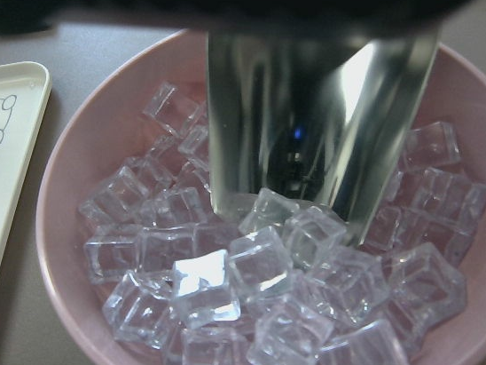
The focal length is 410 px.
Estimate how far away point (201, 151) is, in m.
0.224
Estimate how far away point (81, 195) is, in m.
0.205
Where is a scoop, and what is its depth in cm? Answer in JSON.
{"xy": [312, 114], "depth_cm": 18.2}
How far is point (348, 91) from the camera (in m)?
0.173
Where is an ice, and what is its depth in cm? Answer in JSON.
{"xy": [204, 299], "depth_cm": 16.6}
